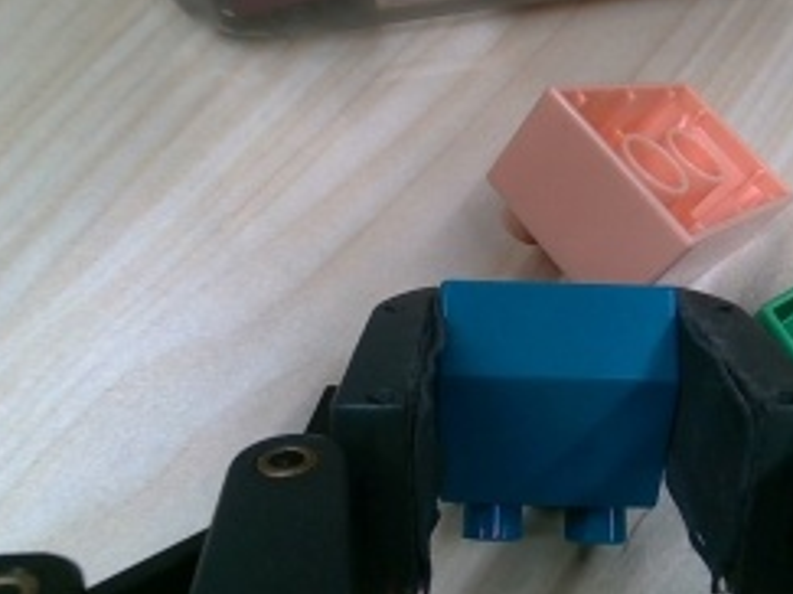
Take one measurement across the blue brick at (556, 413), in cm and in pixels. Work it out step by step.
Physical size ~ 2.8 cm
Edges: (553, 506), (561, 284)
Apparent size = sqrt((561 - 553)**2 + (506 - 284)**2) = 222 px
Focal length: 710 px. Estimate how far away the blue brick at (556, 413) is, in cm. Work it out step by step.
Depth = focal length * physical size / apparent size = 710 * 2.8 / 222 = 9.0 cm
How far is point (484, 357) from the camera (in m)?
0.083
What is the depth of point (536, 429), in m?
0.085
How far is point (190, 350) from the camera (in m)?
0.126
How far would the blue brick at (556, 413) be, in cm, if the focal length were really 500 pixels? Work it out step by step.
Depth = focal length * physical size / apparent size = 500 * 2.8 / 222 = 6.3 cm
